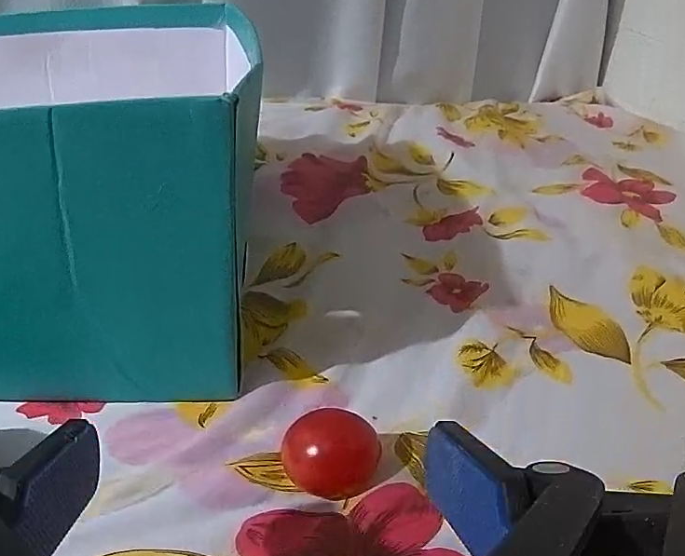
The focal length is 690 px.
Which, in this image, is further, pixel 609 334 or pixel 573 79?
pixel 573 79

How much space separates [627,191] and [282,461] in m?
0.341

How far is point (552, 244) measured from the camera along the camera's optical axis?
0.368 metres

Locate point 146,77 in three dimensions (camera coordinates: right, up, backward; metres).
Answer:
(-0.110, 0.115, -0.375)

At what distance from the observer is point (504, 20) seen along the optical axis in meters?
0.575

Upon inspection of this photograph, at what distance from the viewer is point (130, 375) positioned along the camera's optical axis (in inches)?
9.17

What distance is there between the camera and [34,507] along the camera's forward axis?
0.091 meters

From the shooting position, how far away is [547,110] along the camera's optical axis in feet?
1.979

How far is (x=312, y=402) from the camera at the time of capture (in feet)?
0.809

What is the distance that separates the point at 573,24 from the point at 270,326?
0.472m

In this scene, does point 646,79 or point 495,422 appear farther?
point 646,79

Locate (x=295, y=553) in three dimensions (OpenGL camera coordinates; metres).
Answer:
(-0.012, -0.079, -0.188)

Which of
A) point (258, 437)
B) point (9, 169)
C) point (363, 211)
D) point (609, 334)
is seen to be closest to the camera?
point (9, 169)

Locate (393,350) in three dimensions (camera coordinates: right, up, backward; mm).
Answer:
(21, -29, -277)

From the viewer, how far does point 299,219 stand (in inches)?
14.61

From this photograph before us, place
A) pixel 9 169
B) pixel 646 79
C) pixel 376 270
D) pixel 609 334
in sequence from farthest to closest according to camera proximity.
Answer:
pixel 646 79
pixel 376 270
pixel 609 334
pixel 9 169

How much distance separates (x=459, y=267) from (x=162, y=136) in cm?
18.5

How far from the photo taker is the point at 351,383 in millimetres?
258

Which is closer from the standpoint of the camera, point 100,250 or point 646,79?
point 100,250

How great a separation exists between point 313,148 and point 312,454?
0.292 meters

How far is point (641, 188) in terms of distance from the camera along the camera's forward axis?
454 millimetres

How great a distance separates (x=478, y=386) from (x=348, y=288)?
82 mm

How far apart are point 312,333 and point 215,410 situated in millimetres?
59
